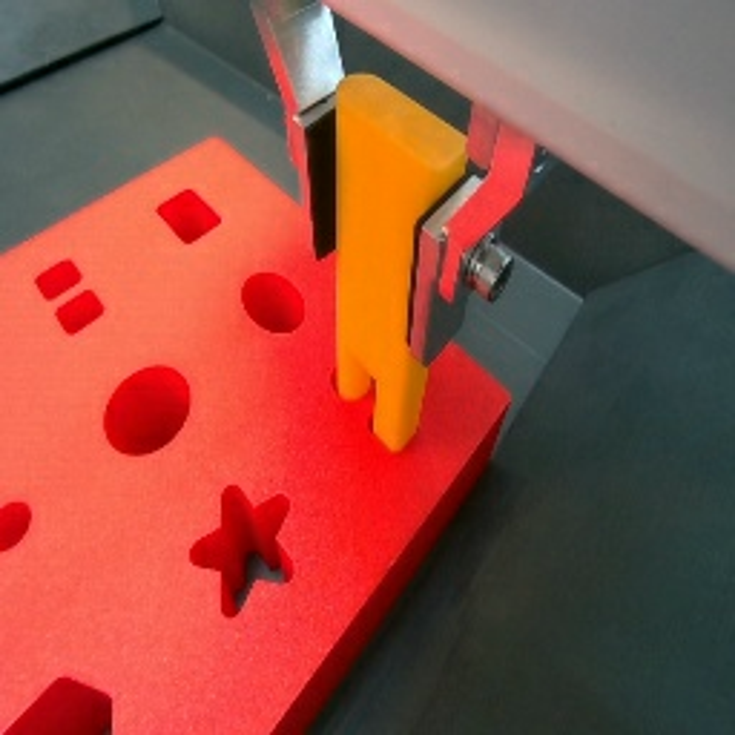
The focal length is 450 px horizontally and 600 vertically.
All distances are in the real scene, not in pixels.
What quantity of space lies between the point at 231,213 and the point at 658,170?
236 millimetres

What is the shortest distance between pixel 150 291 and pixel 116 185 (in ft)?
0.556

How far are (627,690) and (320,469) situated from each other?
0.116m

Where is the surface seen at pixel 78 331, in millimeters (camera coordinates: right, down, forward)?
(-146, -14, 231)

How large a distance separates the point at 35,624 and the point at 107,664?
29mm

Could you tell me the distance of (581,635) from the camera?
14.2 centimetres

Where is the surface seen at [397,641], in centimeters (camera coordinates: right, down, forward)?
(1.7, 9.0, 19.6)

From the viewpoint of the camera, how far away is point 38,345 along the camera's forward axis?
8.33 inches

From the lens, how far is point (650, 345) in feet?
0.733

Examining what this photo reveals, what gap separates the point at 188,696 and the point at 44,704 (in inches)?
1.89

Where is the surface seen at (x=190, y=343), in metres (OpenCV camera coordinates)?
(-0.081, -0.009, 0.215)

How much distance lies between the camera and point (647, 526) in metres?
0.154

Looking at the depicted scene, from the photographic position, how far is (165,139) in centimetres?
38.4

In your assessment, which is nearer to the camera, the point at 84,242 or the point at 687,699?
the point at 687,699

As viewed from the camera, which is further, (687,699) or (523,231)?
(523,231)

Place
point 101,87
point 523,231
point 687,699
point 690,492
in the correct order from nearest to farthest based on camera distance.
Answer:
point 687,699
point 690,492
point 523,231
point 101,87

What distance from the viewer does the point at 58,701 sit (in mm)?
150

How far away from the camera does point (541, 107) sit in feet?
0.227

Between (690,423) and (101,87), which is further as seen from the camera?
(101,87)

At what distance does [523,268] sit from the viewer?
32.1 centimetres

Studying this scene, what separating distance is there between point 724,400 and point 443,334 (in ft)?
0.390

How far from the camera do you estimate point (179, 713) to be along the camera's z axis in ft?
0.469

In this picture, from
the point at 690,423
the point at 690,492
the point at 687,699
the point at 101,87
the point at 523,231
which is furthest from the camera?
the point at 101,87
